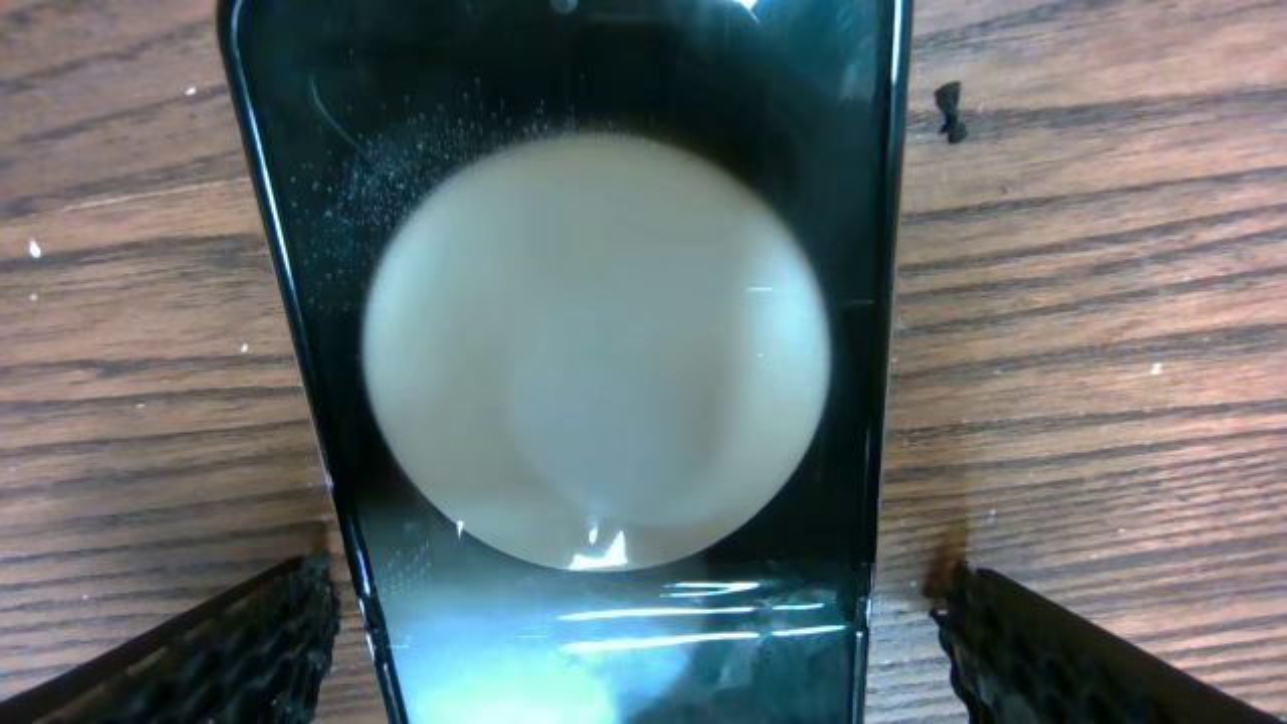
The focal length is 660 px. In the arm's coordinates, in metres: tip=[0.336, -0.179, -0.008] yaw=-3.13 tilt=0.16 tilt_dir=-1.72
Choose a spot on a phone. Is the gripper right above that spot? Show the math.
Phone: pixel (584, 654)
Where the gripper would land: (638, 594)
Error right in the image ≈ -0.008 m
Error up in the image ≈ -0.009 m
Image right, in the arm's axes = (cos(yaw), sin(yaw)) = (cos(-3.13), sin(-3.13)) = (-1.000, -0.012)
Image up, in the arm's axes = (-sin(yaw), cos(yaw)) = (0.012, -1.000)
Move = error right · image right + error up · image up = -0.008 · (-1.000, -0.012) + (-0.009) · (0.012, -1.000) = (0.008, 0.009) m
Target = tip + move = (0.336, -0.179) + (0.008, 0.009) = (0.344, -0.170) m
Length of the move = √(0.008² + 0.009²) = 0.012 m
Lined up (within 0.02 m)? 0.012 < 0.02, so yes
